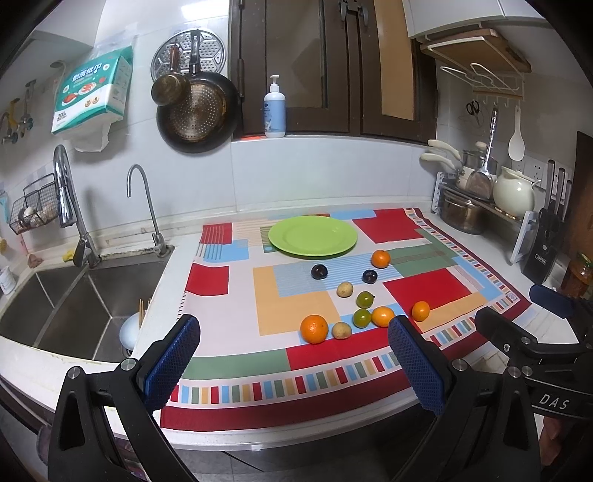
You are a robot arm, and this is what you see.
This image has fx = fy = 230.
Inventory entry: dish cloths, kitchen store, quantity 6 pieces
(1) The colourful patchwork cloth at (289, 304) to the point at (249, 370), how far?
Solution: 13.8 centimeters
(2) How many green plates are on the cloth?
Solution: There is one green plate on the cloth.
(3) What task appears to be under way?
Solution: Probably picking up fruit and putting it on the plate
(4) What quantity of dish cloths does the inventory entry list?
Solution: 6 pieces
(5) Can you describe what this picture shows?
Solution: A kitchen counter with a sink on the left, a colourful patchwork cloth holding a plate and scattered small round fruits, and black gripper arms reaching in from the bottom corners.
